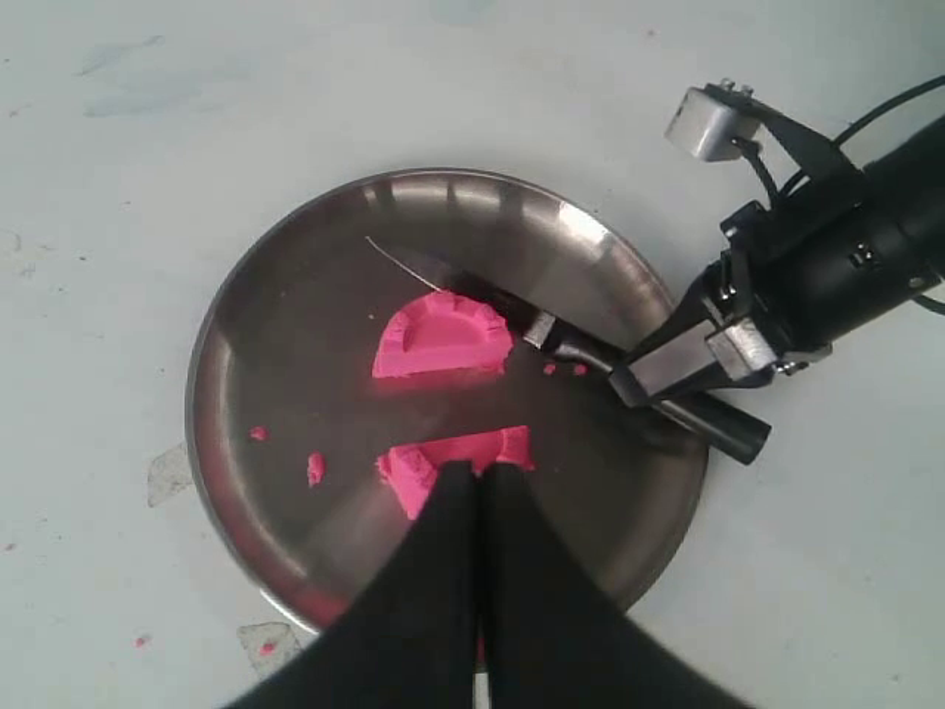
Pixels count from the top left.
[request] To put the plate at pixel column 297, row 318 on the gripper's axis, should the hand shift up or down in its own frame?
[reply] down
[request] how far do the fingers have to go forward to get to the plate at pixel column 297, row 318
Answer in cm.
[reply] 25.8 cm
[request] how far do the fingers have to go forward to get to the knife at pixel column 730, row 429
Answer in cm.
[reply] 20.5 cm
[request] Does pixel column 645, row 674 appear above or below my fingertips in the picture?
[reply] below
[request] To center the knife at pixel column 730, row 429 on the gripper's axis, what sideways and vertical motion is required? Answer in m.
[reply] 0.121 m to the right, 0.097 m down
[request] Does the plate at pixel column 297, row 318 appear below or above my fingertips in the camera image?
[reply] above
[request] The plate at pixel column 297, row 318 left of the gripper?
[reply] yes
